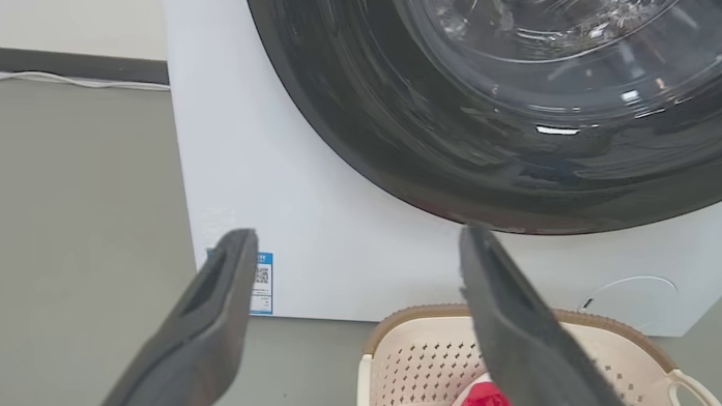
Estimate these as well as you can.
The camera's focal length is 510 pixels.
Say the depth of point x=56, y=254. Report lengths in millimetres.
Roughly 657 mm from the viewpoint.
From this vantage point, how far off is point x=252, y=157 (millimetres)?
Roughly 461 mm from the viewpoint.
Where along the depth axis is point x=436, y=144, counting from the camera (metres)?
Its depth is about 0.424 m.
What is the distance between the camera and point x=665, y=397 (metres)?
It's roughly 0.485 m from the lens.
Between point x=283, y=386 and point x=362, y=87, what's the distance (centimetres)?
Approximately 35.0 cm.
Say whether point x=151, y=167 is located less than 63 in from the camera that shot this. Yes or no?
Yes.
